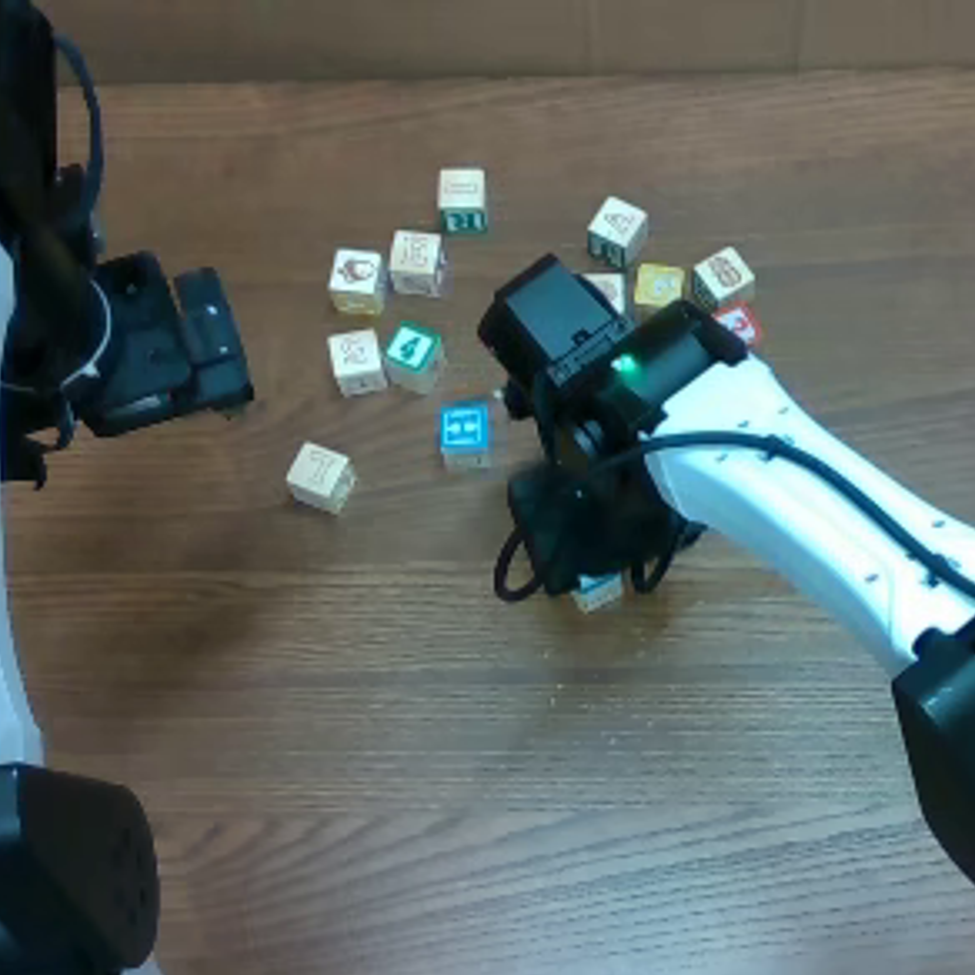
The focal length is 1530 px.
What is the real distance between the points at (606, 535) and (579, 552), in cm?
2.3
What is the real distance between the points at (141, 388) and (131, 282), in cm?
5.1
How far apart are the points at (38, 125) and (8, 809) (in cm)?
28.4
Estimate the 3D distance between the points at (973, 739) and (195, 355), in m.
0.379
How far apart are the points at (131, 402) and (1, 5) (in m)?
0.160
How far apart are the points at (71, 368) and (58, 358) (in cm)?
1.1
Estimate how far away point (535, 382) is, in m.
0.753
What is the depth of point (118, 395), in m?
0.644
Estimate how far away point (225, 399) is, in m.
0.671
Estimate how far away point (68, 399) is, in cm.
63.4
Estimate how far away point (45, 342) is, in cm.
60.1
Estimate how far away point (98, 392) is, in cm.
64.2
